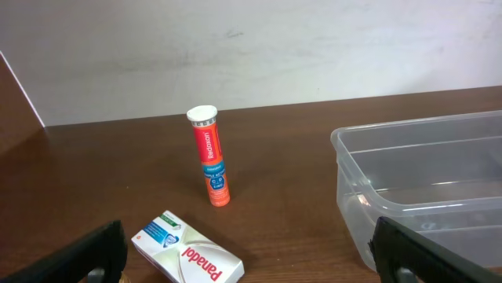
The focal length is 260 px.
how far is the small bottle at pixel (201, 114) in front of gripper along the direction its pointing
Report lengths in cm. 19.3 centimetres
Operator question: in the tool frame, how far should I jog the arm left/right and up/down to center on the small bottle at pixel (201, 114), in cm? left 5.4 centimetres, then down 2.3 centimetres
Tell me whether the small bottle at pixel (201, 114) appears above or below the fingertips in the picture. above
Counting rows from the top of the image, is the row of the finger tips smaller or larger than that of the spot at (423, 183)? larger
